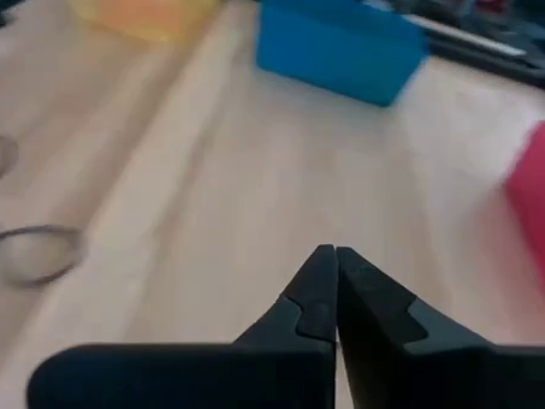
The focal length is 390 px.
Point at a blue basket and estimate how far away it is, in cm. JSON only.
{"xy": [338, 43], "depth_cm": 40.0}
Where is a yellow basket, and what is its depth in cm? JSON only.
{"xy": [154, 7], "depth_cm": 38.6}
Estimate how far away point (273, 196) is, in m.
0.293
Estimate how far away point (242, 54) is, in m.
0.446
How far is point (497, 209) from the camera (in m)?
0.364
